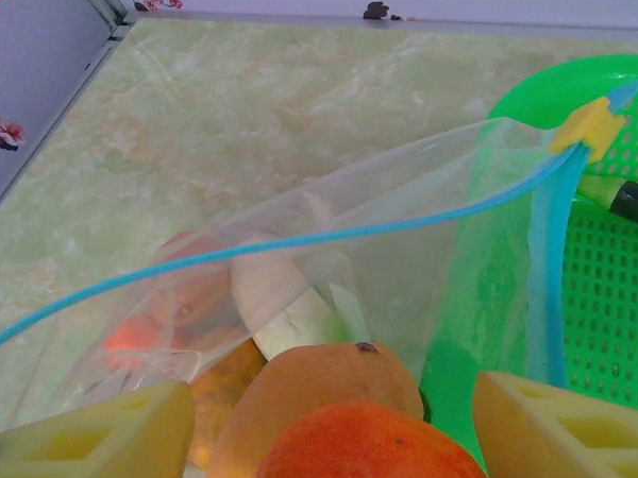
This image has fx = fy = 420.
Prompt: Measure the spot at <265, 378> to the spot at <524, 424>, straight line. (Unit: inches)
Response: 4 in

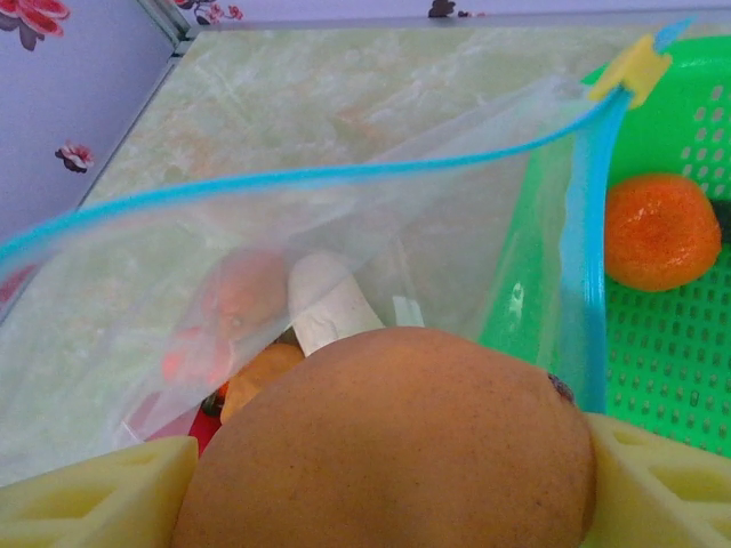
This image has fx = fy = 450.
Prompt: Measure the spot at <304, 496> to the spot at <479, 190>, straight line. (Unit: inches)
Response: 11 in

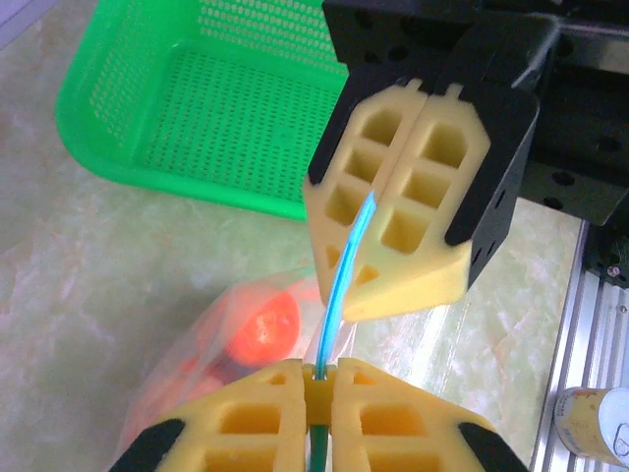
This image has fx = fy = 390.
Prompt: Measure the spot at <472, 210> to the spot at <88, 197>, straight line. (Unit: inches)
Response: 15 in

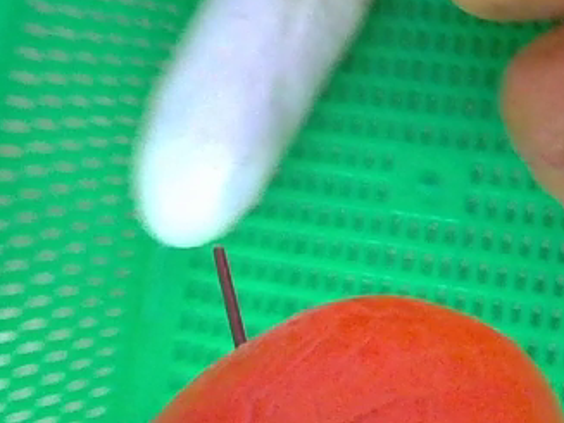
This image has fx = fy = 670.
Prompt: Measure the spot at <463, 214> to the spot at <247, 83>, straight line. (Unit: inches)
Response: 4 in

